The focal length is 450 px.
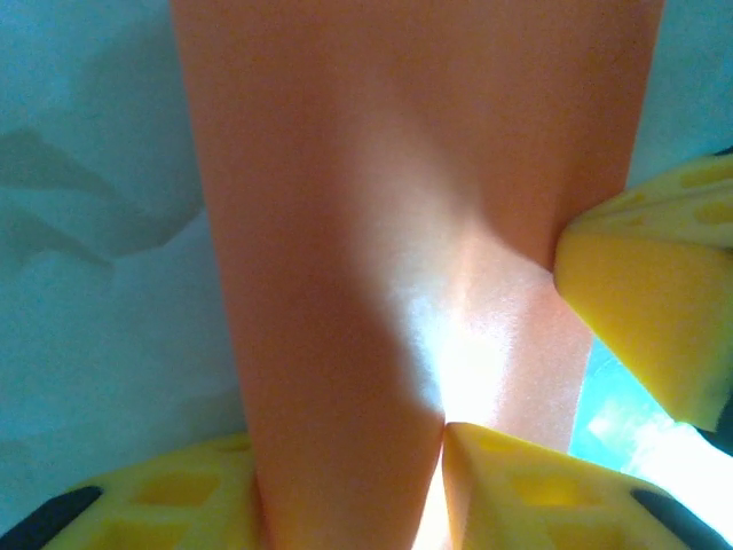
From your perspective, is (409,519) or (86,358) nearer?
(86,358)

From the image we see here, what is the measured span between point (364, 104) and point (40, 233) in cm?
4.9

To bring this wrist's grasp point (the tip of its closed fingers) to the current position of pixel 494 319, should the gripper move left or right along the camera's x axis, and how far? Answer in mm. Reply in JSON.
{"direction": "right", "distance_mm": 27}

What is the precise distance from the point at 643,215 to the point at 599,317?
0.066 feet

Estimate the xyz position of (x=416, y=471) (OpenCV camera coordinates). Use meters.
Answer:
(0.012, 0.040, 0.093)

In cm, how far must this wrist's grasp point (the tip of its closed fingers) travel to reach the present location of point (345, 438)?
1.3

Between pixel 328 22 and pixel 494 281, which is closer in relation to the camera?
pixel 328 22

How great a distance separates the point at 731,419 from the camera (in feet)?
0.226

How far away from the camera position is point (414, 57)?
0.066 metres

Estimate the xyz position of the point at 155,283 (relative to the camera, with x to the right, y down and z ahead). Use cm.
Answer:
(-3.1, 0.1, 6.9)

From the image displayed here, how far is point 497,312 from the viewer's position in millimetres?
94

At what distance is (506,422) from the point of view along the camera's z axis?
0.109 meters

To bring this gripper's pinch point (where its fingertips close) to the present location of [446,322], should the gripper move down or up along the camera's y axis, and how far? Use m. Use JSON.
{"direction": "up", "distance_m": 0.026}

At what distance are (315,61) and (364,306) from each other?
39 millimetres

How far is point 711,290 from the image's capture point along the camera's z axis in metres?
0.063

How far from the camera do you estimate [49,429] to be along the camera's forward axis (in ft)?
0.238

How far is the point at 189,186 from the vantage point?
6.5cm

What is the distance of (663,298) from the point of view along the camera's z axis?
0.071 m

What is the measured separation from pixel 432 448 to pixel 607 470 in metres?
0.035

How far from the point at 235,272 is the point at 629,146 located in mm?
81

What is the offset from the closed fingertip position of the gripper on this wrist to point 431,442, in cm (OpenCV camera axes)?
(1.4, 0.0, 0.1)

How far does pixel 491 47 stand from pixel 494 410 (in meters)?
0.077

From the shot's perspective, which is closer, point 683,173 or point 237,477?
point 237,477

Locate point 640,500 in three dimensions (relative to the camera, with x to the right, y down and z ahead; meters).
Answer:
(0.039, 0.030, 0.061)

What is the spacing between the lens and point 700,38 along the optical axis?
87 mm
